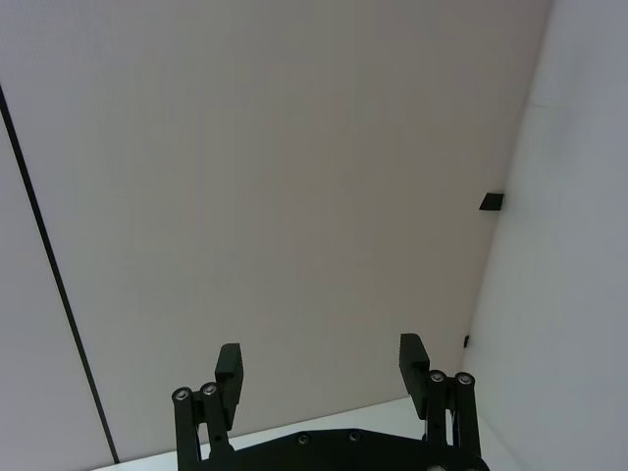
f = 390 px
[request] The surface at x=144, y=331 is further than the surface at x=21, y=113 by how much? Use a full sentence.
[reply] With the surface at x=21, y=113 set to zero depth, the surface at x=144, y=331 sits at 9.1 cm.
